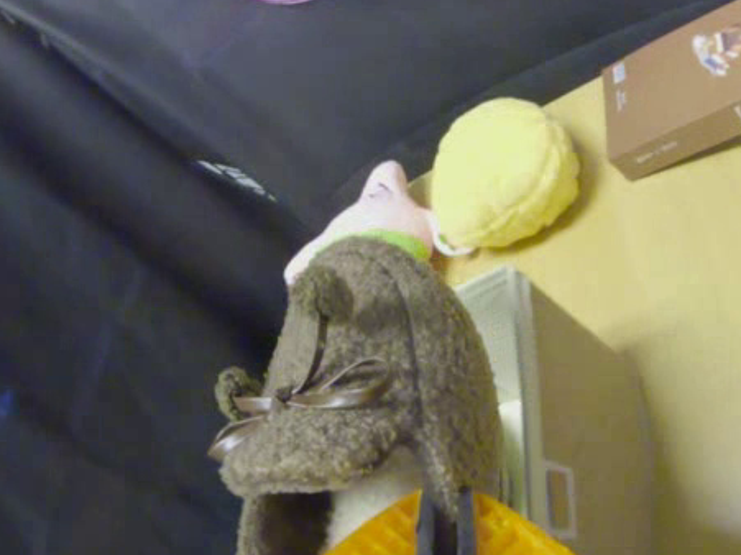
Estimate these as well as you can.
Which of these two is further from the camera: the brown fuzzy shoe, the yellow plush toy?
the yellow plush toy
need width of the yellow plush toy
145 mm
